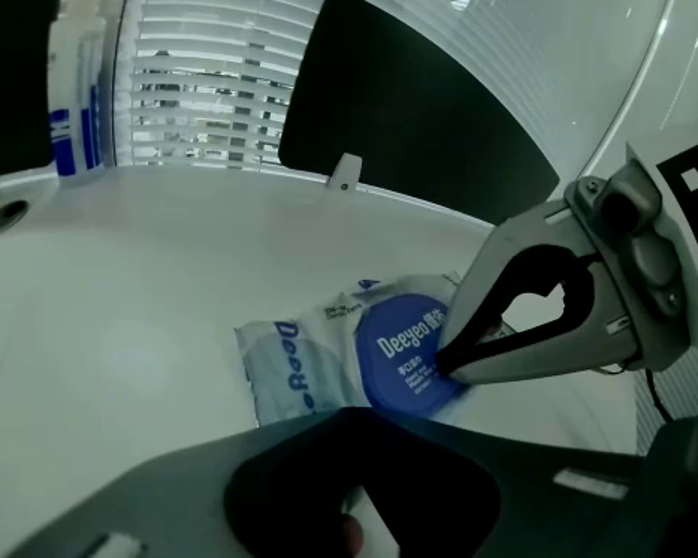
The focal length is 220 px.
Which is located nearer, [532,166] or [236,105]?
[236,105]

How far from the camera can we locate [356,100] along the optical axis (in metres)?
0.257

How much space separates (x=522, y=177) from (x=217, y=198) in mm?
641

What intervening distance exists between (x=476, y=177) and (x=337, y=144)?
30.6cm

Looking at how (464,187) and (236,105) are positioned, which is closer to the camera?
(236,105)

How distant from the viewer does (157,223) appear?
172mm

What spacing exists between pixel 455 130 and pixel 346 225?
27.4 centimetres

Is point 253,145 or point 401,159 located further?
point 401,159

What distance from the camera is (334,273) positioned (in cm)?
19.6

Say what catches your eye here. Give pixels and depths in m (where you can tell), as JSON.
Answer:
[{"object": "wet wipes pack", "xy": [295, 371]}, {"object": "white table", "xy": [102, 308]}, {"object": "window blinds", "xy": [220, 84]}, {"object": "dark panel", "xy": [401, 106], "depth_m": 0.279}]

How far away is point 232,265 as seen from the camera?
164 millimetres

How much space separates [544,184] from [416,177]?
0.478 metres

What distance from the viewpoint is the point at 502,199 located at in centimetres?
48.8

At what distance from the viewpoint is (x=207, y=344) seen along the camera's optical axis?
0.112 m

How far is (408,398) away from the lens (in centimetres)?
10.4

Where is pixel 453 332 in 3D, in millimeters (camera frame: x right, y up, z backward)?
(56, -28, -112)

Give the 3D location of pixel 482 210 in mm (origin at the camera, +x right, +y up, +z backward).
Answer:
(314, 169, -483)

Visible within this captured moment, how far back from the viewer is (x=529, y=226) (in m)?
0.101
